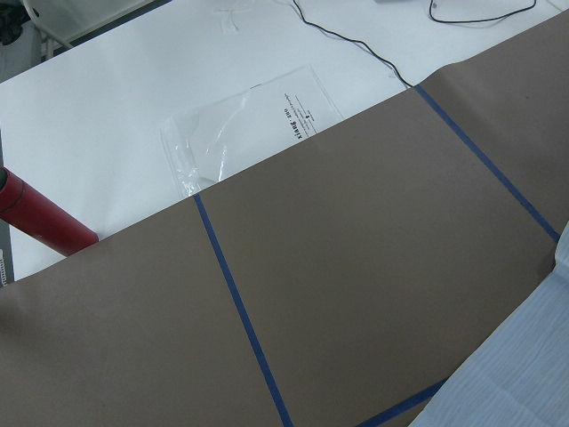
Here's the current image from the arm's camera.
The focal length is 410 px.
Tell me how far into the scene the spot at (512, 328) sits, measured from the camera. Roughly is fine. 19 inches
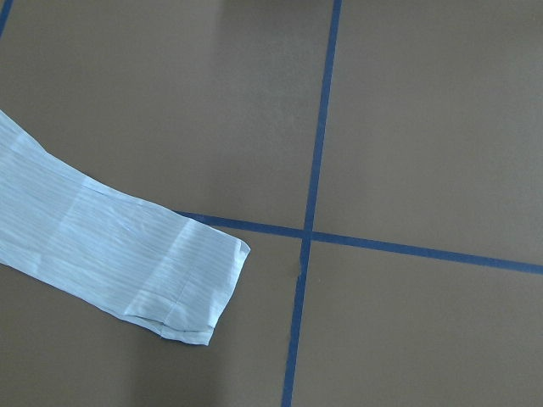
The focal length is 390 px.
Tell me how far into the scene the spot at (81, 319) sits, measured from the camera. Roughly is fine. 16 inches
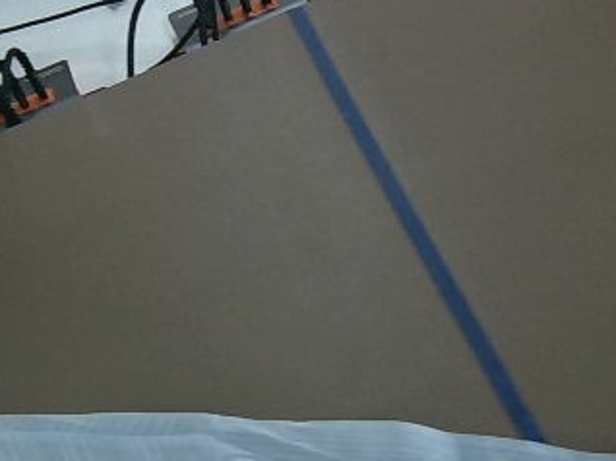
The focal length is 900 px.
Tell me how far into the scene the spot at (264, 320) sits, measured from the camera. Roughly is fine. 18 inches
